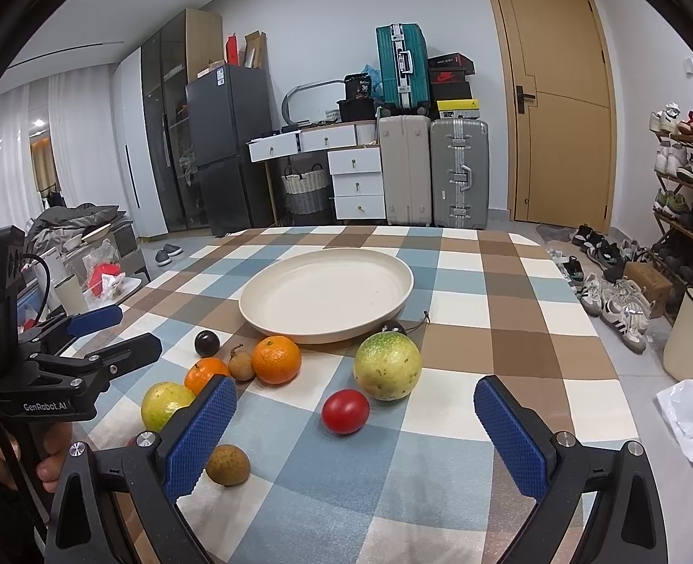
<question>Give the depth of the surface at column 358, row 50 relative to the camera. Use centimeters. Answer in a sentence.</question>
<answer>The surface at column 358, row 50 sits 184 centimetres from the camera.</answer>
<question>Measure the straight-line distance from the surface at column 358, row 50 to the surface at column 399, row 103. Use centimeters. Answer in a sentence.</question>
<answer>The estimated distance from the surface at column 399, row 103 to the surface at column 358, row 50 is 79 centimetres.</answer>
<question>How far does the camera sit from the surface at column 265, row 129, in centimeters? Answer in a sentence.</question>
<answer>The distance between the lens and the surface at column 265, row 129 is 236 centimetres.</answer>
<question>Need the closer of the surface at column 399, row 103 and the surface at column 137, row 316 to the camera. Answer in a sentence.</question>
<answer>Out of the surface at column 399, row 103 and the surface at column 137, row 316, closest to the camera is the surface at column 137, row 316.</answer>
